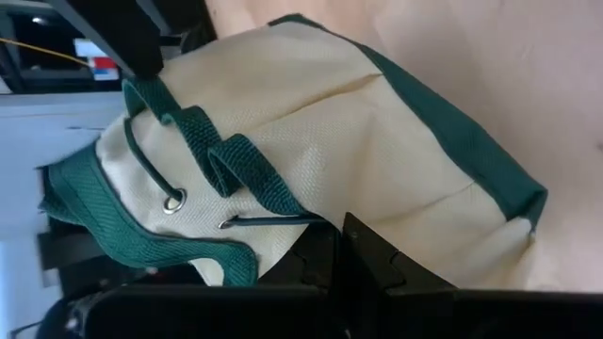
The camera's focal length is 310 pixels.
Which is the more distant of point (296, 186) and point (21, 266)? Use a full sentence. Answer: Of point (296, 186) and point (21, 266), the one with the larger depth is point (21, 266).
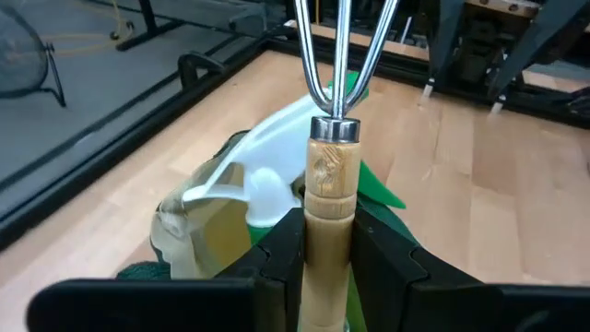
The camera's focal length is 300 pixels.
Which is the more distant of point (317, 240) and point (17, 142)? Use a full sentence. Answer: Of point (317, 240) and point (17, 142), the one with the larger depth is point (17, 142).
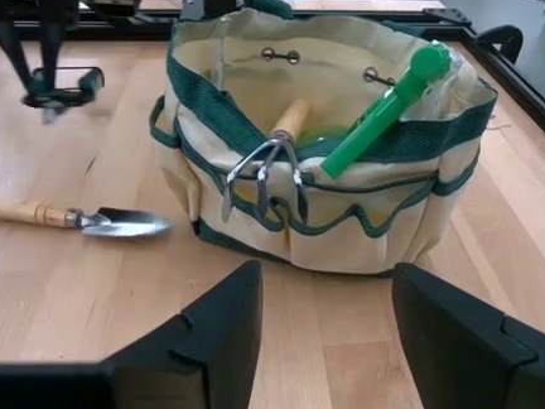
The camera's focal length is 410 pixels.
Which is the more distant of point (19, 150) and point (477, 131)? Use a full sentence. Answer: Of point (19, 150) and point (477, 131), the one with the larger depth is point (19, 150).
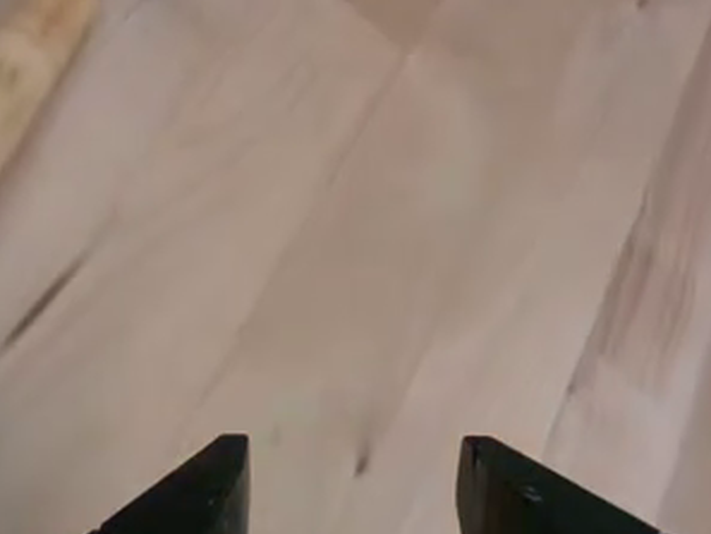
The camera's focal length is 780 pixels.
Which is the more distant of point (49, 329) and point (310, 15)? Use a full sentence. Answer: Of point (49, 329) and point (310, 15), the one with the larger depth is point (310, 15).
